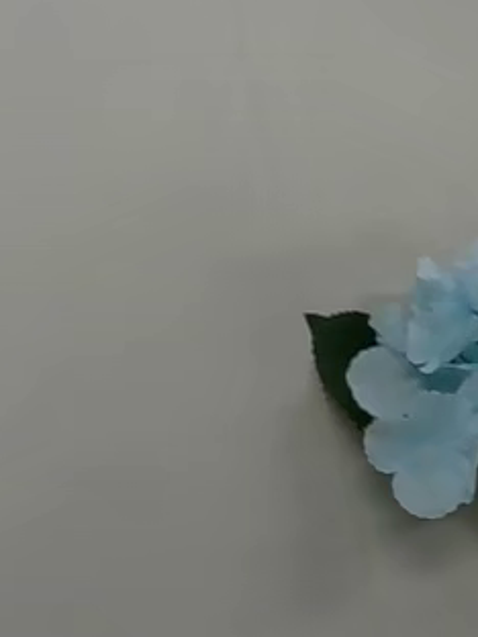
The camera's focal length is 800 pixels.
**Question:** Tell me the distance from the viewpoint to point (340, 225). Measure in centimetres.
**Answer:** 39.1cm

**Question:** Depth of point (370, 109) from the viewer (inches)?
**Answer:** 16.5in

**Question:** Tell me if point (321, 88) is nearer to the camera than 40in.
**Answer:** yes

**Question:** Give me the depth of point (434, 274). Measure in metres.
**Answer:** 0.357m

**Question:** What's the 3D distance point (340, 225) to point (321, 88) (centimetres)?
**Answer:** 7.7cm

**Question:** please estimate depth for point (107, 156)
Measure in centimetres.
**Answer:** 35.9cm

